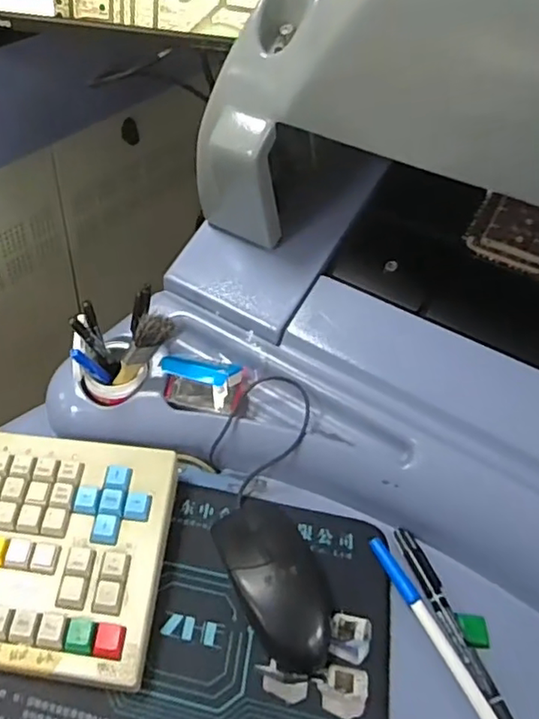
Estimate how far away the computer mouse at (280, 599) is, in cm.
41.7
